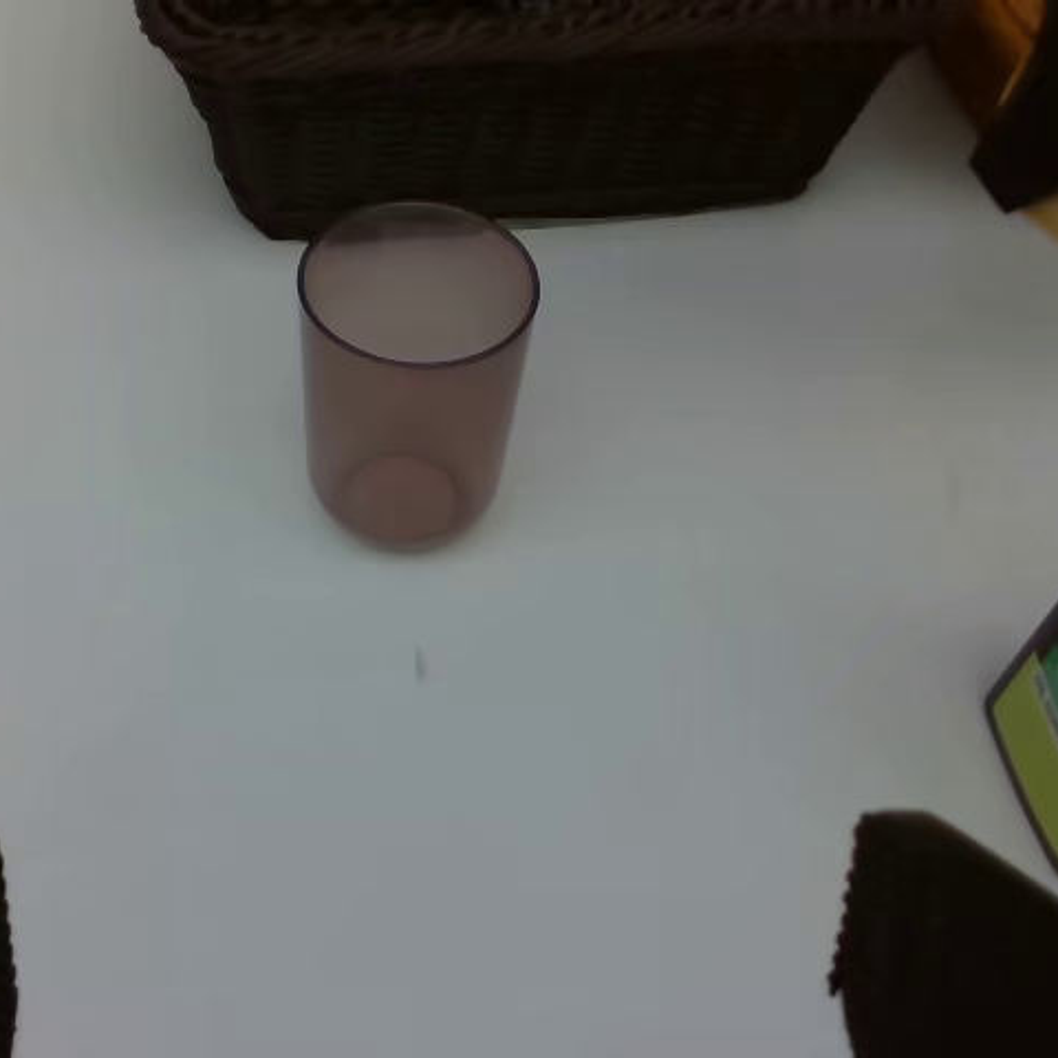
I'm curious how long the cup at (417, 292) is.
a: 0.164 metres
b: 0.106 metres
b
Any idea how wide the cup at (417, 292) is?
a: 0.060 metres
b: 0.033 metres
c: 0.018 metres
a
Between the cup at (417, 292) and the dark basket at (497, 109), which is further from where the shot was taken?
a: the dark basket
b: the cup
a
